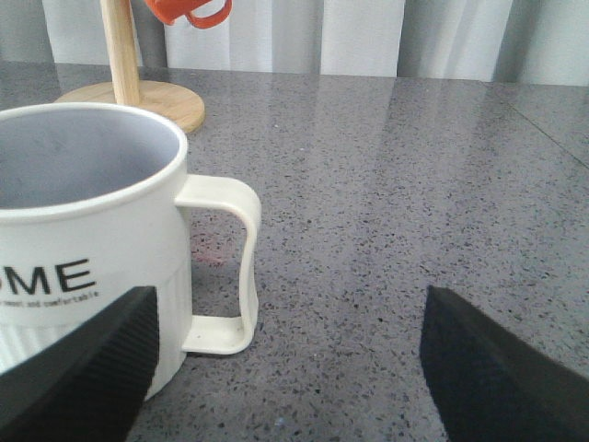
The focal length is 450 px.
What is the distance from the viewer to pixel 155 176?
0.451 feet

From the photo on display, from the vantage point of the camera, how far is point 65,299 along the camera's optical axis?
0.135 m

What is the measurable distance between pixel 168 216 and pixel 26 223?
0.041m

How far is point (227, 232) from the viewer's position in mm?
275

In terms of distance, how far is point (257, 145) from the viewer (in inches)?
14.98

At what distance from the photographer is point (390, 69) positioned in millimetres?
552

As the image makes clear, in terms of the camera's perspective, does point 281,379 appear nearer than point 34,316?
No

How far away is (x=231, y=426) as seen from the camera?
173 mm

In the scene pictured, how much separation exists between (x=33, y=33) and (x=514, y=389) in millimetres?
611

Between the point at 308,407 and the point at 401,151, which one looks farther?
the point at 401,151

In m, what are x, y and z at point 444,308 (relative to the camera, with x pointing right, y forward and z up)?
(0.034, 0.101, -0.022)

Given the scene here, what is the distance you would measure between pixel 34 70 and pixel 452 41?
1.574 feet

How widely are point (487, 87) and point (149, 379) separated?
0.550 m

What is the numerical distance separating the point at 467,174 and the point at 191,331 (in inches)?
10.09

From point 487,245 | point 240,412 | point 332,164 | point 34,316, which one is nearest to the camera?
point 34,316

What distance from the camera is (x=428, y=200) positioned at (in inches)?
12.64

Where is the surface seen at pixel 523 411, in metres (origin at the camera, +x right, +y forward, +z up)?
(0.035, 0.070, -0.031)

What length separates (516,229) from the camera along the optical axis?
0.969ft

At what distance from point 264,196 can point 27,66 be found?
0.379 metres

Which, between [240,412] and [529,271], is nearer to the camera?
[240,412]

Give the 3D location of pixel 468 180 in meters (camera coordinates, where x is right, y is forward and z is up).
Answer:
(0.136, 0.349, 0.023)

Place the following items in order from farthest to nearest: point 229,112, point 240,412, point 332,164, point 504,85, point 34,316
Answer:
1. point 504,85
2. point 229,112
3. point 332,164
4. point 240,412
5. point 34,316

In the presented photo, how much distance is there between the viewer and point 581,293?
0.246 m
